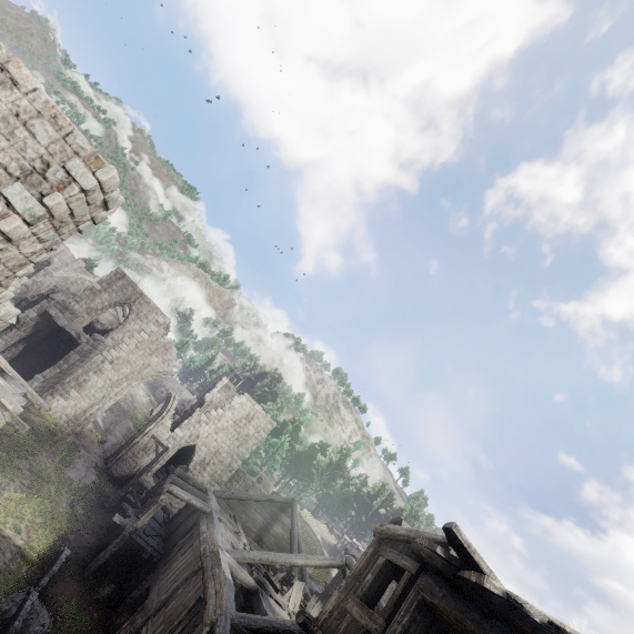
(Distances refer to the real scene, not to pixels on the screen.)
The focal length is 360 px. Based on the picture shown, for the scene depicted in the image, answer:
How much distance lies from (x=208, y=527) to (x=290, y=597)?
472cm

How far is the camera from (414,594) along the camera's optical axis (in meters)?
6.92

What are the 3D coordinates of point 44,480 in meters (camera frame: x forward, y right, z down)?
(19.93, -14.88, 8.90)

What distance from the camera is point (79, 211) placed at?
26.3 ft

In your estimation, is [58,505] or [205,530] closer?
[205,530]

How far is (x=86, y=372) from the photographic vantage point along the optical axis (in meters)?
27.3

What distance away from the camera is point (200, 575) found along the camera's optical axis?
13470mm

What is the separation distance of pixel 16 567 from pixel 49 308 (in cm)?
1426

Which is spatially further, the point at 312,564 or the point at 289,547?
the point at 289,547

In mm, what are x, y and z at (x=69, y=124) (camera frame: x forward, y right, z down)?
(7431, -5210, -4048)

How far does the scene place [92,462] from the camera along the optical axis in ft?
85.2

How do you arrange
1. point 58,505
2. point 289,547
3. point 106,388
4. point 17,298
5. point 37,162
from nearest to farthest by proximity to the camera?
point 37,162, point 58,505, point 289,547, point 106,388, point 17,298

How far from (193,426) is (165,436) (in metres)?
2.17

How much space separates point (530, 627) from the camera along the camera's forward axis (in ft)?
16.8

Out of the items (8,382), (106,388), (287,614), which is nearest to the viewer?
(8,382)

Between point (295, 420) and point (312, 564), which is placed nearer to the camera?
point (312, 564)

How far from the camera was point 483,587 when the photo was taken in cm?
547

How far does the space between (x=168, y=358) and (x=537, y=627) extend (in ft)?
96.7

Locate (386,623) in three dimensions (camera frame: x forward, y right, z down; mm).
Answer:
(7181, 1383, 6039)

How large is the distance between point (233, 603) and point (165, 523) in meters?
13.8

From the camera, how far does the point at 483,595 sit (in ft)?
19.4

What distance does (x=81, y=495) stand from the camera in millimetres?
21051

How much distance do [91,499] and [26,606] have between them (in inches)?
428
